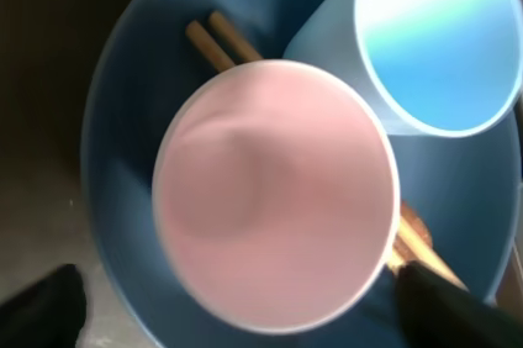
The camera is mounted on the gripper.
The distance from the fingertips to the pale blue cup at pixel (x=413, y=31) is 15 centimeters.
